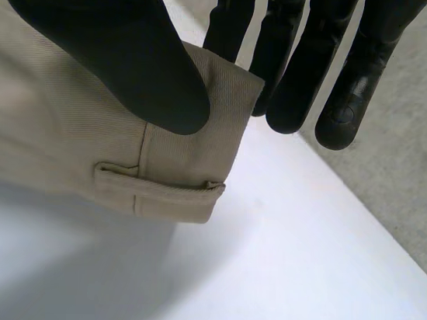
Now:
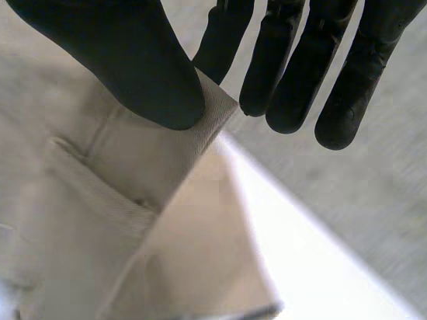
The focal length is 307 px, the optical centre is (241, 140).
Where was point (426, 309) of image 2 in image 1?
out of view
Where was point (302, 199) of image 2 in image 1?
[337, 167]
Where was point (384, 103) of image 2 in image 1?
out of view
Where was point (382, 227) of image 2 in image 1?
[413, 201]
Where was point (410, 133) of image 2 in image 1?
out of view
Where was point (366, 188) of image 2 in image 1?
[403, 162]
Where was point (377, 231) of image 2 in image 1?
[408, 205]
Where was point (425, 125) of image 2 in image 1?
out of view
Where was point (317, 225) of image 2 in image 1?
[349, 193]
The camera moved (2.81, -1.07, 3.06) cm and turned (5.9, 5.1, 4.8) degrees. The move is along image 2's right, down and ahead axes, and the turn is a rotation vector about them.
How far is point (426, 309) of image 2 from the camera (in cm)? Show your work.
Match in image 1: out of view, so can't triangulate
Depth ≈ 57.4 cm
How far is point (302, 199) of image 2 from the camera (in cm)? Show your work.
Match in image 1: (337, 167)
Lens distortion: small
With the camera's turn undone = (337, 167) rotated by (-5.9, -5.1, -4.8) degrees = (312, 191)
Parallax in x = 312 - 302 = 10 px
Pixels from centre = 312 - 241 = 71 px
Depth = (focal length × move right - pixels from centre × move ahead) / parallax = (307 × 2.81 - 71 × 3.06) / 10 = (862.67 - 217.26) / 10 = 645.41 / 10 = 64.5 cm
